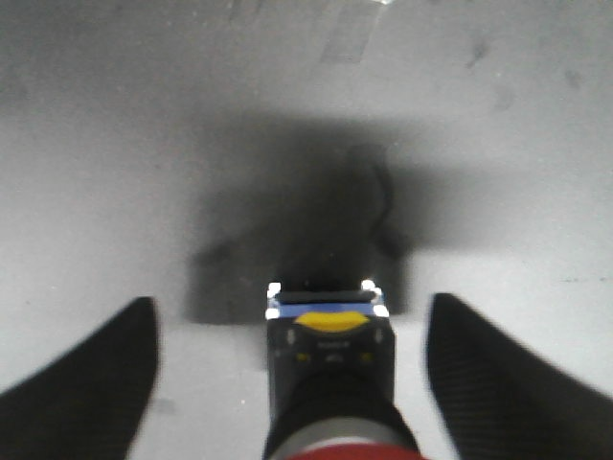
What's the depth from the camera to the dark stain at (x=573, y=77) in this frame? I'd estimate 126 millimeters.
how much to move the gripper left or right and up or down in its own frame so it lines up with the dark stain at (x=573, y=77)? Shift 74 millimeters right and 59 millimeters up.
